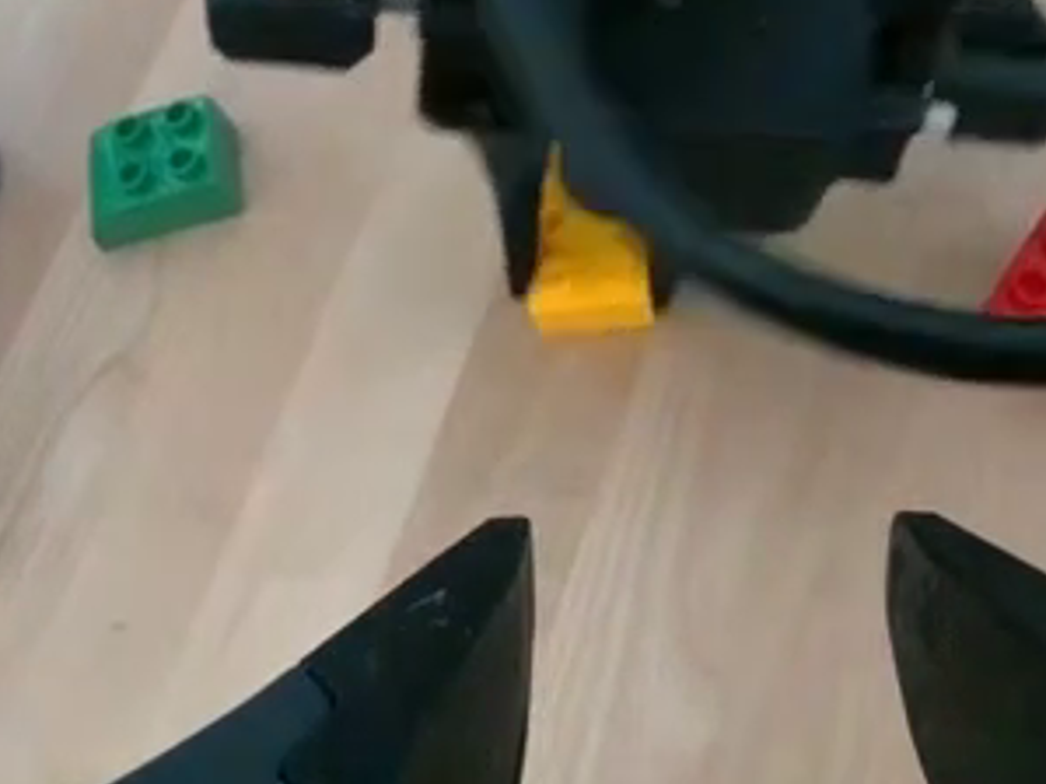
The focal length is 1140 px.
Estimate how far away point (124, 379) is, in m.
0.331
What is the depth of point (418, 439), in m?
0.311
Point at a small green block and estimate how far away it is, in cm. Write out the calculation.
Pixel: (166, 152)
Opposite edges: (88, 192), (236, 150)
Apparent span = √((236 − 88)² + (192 − 150)²) = 154 px
Actual span ≈ 4.5 cm
Distance from the camera = focal length × actual span ÷ apparent span = 1140 × 4.5 ÷ 154 = 33.3 cm
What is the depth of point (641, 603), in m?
0.287
